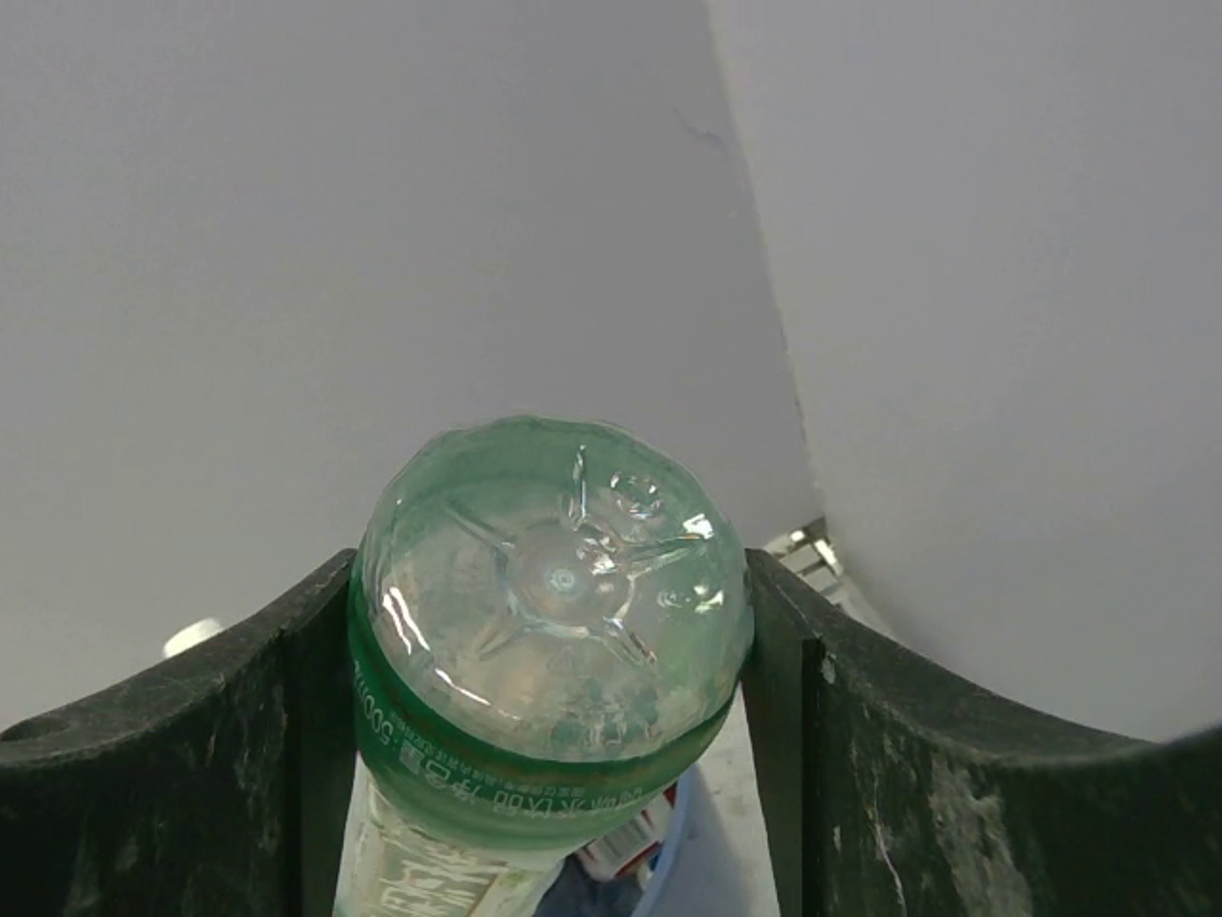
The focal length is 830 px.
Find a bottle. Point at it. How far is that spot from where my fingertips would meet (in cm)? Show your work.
Where the fingertips would meet: at (554, 566), depth ≈ 14.9 cm
Bottle: at (554, 625), depth ≈ 11.7 cm
Ahead = object depth - fingertip depth = 11.7 - 14.9 = -3.2 cm
Right of the fingertips ≈ 0.2 cm
Down from the fingertips ≈ 0.4 cm
Distance = √(ahead² + right² + down²) = √((-3.2)² + 0.2² + 0.4²) = 3.2 cm
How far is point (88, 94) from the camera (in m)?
0.40
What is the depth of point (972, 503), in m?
0.46
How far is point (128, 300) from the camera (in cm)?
45.8
